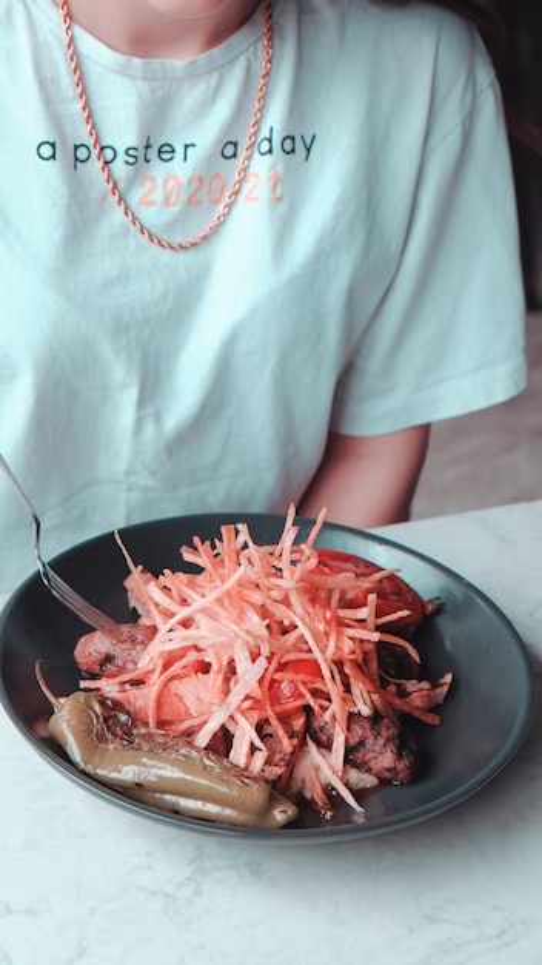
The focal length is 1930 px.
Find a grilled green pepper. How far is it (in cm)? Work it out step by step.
Position in the image: (162, 765)
Edges: (51, 719), (288, 820)
Size in the image = sqrt((288 - 51)^2 + (820 - 719)^2) = 258 px
True size ≈ 11.7 cm
Distance from the camera = focal length * true size / size in the image = 1930 * 11.7 / 258 = 87.5 cm
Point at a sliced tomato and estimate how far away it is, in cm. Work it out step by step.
Position in the image: (385, 588)
Edges: (317, 549), (421, 620)
Size in the image = sqrt((421 - 317)^2 + (620 - 549)^2) = 126 px
True size ≈ 6.6 cm
Distance from the camera = focal length * true size / size in the image = 1930 * 6.6 / 126 = 101.1 cm
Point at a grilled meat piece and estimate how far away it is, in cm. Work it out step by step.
Position in the image: (371, 745)
Edges: (308, 720), (416, 763)
Size in the image = sqrt((416 - 308)^2 + (763 - 720)^2) = 116 px
True size ≈ 5.5 cm
Distance from the camera = focal length * true size / size in the image = 1930 * 5.5 / 116 = 91.5 cm
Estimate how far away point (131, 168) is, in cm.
118.3
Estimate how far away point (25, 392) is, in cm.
118.7
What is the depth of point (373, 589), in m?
1.006
